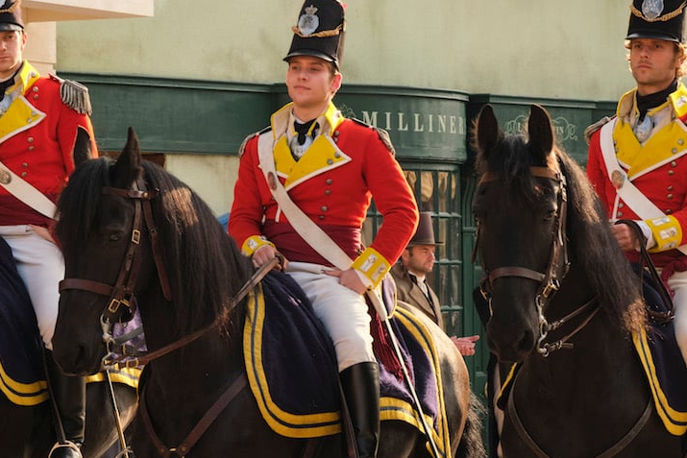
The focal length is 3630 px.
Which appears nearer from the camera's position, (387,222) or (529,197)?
(529,197)

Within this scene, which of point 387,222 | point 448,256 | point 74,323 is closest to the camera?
point 74,323

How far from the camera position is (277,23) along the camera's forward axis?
112 feet

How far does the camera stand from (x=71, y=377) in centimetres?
1756

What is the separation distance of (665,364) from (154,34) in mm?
17599

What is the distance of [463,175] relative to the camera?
3700cm

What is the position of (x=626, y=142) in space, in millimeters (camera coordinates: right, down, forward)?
(1289, -393, 16525)

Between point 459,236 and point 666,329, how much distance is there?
2118 cm

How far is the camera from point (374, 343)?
16.6 metres

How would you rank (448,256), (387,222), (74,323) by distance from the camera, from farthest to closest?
(448,256), (387,222), (74,323)

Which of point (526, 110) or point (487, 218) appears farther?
point (526, 110)

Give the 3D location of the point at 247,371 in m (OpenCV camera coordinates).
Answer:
(-0.39, 0.58, 14.78)

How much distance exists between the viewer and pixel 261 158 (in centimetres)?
1647

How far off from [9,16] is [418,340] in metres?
2.77

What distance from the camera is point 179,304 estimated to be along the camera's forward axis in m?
14.4

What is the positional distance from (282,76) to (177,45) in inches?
75.7

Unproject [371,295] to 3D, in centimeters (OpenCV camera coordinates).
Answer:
(13, 30, 1636)

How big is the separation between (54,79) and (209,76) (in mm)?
14635

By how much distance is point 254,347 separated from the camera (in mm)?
14900

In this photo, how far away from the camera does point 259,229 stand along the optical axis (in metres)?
16.7

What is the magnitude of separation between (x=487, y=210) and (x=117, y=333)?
14.4ft

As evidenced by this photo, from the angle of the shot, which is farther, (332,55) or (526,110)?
(526,110)

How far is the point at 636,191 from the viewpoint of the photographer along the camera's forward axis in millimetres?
16352
